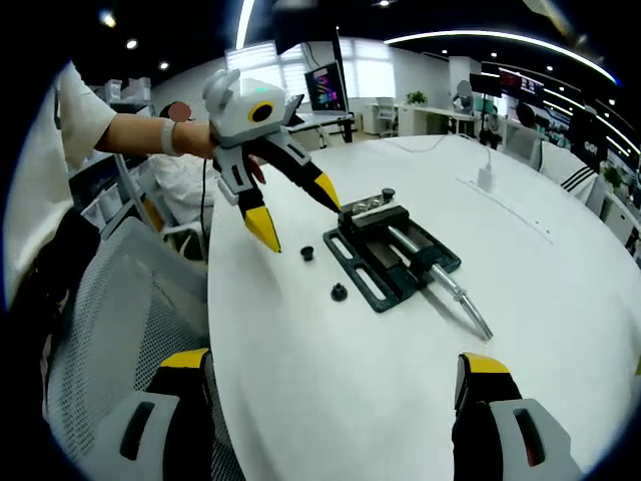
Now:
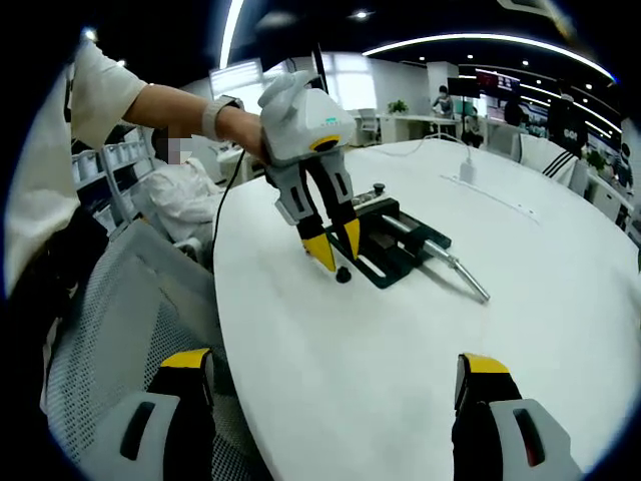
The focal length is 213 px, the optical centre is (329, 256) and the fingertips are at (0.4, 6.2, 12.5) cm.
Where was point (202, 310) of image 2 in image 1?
[195, 311]
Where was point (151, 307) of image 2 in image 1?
[143, 309]
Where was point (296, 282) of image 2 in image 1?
[289, 293]
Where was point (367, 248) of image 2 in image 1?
[367, 261]
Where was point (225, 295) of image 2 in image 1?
[218, 298]
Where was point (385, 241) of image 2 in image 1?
[388, 257]
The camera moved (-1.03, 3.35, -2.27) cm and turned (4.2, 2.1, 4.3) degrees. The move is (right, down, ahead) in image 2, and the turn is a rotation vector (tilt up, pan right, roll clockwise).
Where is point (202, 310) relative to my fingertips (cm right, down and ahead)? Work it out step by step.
Match in image 1: (195, 311)
Lens distortion: too large to triangulate
Depth ≈ 26.0 cm
Right of the camera ≈ -18.3 cm
Down from the camera ≈ 7.7 cm
Offset = (right, down, depth) - fingertips = (-18.3, 7.7, 26.0) - (0.4, 6.2, 12.5) = (-18.7, 1.5, 13.5) cm
Between the fingers? no
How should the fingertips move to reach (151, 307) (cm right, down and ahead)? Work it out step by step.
Match in image 1: (143, 309)
Lens distortion: too large to triangulate
Depth ≈ 18.7 cm
Right of the camera ≈ -21.8 cm
Down from the camera ≈ 6.2 cm
Offset = (right, down, depth) - fingertips = (-21.8, 6.2, 18.7) - (0.4, 6.2, 12.5) = (-22.2, 0.0, 6.2) cm
Between the fingers? no
